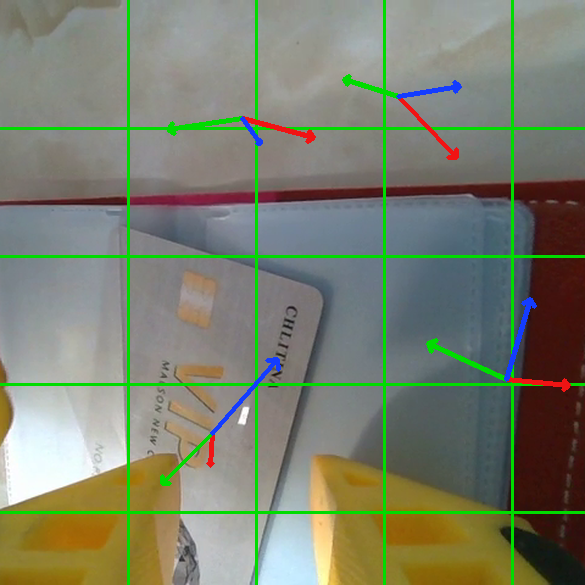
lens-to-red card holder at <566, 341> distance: 3in.
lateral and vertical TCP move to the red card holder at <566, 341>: Right by 2in, up by 1in.
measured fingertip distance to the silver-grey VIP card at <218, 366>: 1in.
